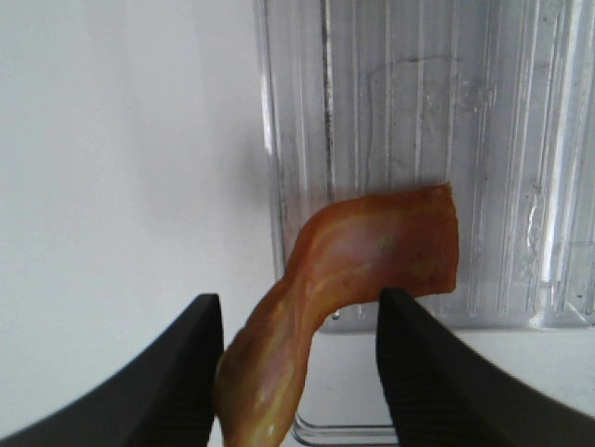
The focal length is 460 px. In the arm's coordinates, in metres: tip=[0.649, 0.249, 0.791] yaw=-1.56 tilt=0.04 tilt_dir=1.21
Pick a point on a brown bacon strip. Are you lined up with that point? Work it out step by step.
Brown bacon strip: pixel (372, 252)
Spot straight below the gripper: (296, 310)
Offset right in the picture ≈ 0.029 m
Offset up in the picture ≈ -0.005 m (measured in the arm's xy plane; from this camera angle, the point appears above the landing spot)
Picture right, in the arm's axes = (cos(yaw), sin(yaw)) = (cos(-1.56), sin(-1.56)) = (0.011, -1.000)
Picture up, in the arm's axes = (-sin(yaw), cos(yaw)) = (1.000, 0.011)
Move = offset right · picture right + offset up · picture up = 0.029 · (0.011, -1.000) + (-0.005) · (1.000, 0.011) = (-0.005, -0.029) m
Goal = tip + move = (0.649, 0.249) + (-0.005, -0.029) = (0.644, 0.220) m
Length of the move = √((-0.005)² + (-0.029)²) = 0.029 m
Lined up (within 0.02 m)? 0.029 ≥ 0.02, so no
